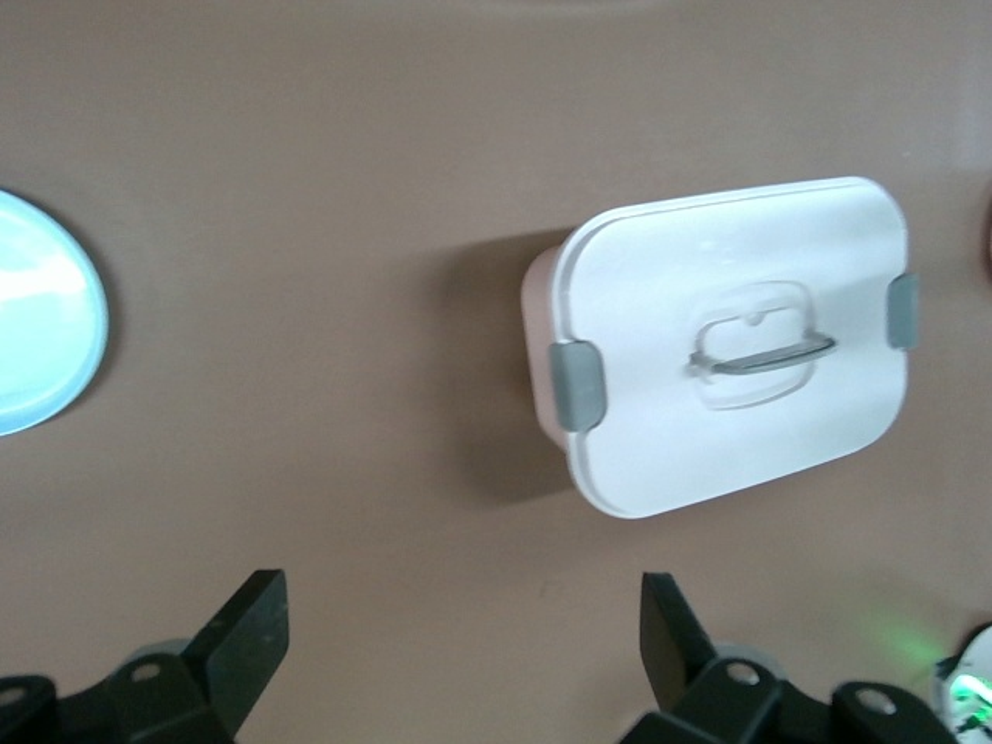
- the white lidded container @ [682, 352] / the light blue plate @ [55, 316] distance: 47.5 centimetres
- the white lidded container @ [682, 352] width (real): 23.6 centimetres
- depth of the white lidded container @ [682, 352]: 45.7 centimetres
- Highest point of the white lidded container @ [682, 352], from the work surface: 18.3 centimetres
